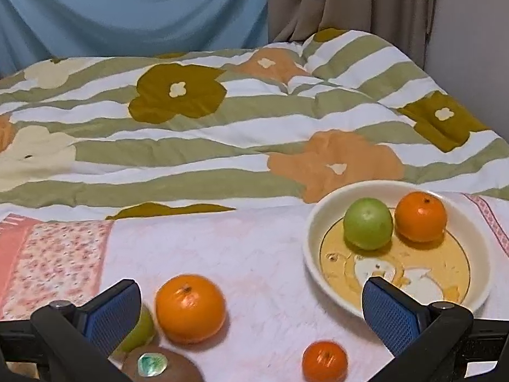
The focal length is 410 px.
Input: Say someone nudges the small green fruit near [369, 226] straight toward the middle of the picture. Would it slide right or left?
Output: left
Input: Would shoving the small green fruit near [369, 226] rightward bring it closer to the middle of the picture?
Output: no
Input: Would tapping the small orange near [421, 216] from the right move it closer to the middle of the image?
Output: yes
